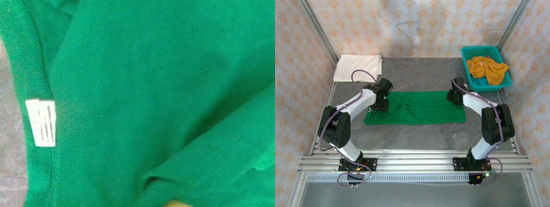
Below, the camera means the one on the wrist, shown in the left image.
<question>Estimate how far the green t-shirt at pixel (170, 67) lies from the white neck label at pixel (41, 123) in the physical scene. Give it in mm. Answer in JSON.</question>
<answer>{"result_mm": 90}</answer>
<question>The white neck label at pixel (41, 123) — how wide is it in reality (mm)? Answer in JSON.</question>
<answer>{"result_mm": 18}</answer>
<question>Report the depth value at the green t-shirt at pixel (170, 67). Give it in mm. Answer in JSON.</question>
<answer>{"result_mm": 130}</answer>
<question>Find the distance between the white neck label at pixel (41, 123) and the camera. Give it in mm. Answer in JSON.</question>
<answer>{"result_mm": 157}</answer>
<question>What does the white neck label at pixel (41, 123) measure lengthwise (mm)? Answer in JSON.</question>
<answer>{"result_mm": 32}</answer>
